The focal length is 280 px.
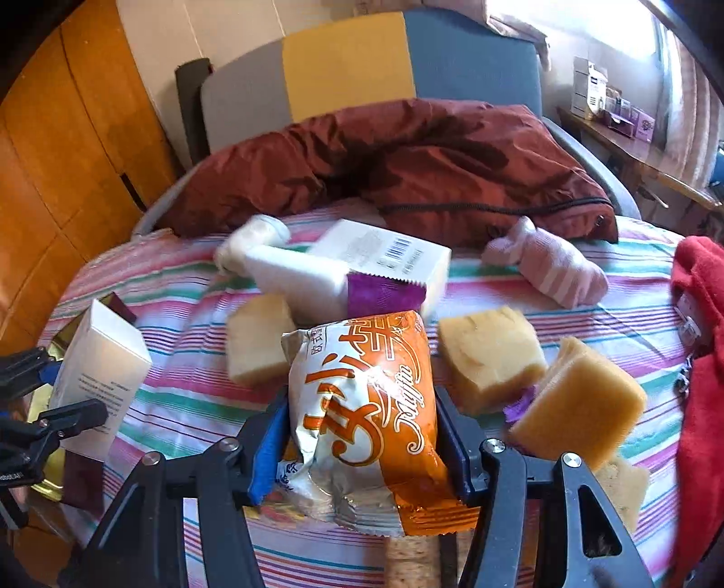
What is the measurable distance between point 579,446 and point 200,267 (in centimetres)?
39.8

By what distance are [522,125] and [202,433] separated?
421 millimetres

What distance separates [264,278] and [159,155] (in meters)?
1.427

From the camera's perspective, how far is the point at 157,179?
970 mm

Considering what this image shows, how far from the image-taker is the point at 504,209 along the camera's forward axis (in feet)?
0.769

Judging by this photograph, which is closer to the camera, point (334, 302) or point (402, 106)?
point (334, 302)

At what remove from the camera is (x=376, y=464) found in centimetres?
7.7

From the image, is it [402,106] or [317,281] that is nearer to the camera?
[317,281]

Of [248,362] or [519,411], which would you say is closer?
[519,411]

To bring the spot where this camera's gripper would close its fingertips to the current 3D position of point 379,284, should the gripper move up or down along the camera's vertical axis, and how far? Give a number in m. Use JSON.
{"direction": "up", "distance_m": 0.056}

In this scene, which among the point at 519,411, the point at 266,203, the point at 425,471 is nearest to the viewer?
the point at 425,471

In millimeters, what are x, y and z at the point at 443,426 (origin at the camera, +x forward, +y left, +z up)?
(89, -29, -38)

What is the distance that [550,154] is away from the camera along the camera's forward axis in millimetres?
210

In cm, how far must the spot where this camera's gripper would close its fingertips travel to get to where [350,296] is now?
6.4

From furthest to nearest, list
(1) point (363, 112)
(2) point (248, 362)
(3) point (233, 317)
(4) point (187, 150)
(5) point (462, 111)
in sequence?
(4) point (187, 150) → (1) point (363, 112) → (5) point (462, 111) → (3) point (233, 317) → (2) point (248, 362)

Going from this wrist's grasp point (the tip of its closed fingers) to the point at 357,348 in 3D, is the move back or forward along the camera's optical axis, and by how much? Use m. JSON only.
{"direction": "back", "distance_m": 0.032}

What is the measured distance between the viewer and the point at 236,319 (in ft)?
0.646

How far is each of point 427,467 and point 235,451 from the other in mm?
60

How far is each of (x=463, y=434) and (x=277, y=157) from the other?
312 millimetres

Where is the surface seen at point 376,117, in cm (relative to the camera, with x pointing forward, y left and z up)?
(25.0, -1.7, 22.0)

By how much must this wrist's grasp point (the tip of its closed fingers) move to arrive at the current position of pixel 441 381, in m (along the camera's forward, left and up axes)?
(0.050, -0.053, -0.007)

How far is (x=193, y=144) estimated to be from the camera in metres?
0.818

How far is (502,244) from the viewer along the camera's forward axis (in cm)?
21.5

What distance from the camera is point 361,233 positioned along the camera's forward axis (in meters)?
0.207

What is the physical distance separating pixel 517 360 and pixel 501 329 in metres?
0.025

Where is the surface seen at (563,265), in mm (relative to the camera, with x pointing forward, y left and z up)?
(172, -157, 40)

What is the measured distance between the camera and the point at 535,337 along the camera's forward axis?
0.158m
